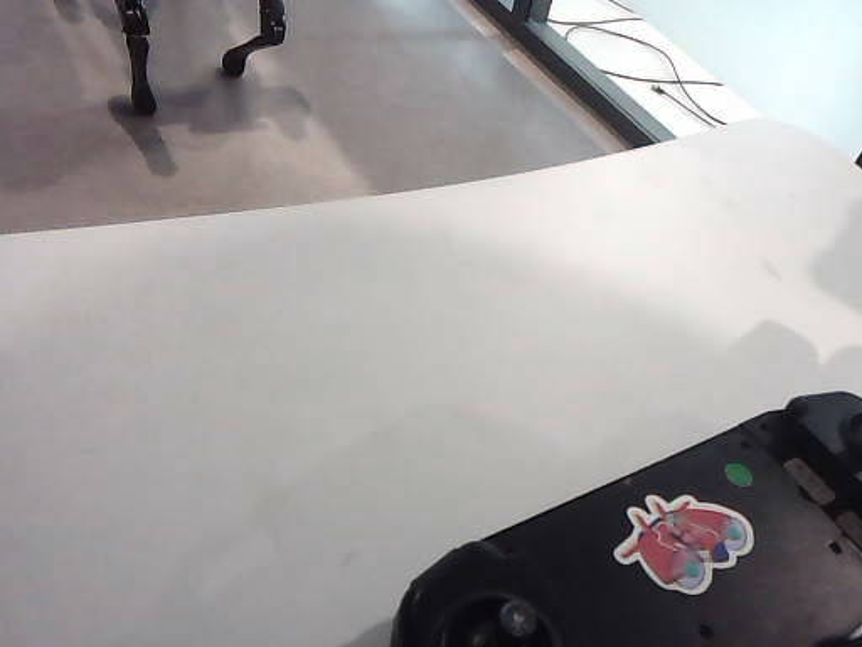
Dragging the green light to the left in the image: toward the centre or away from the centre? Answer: Toward the centre.
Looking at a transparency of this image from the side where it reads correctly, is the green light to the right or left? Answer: Right.
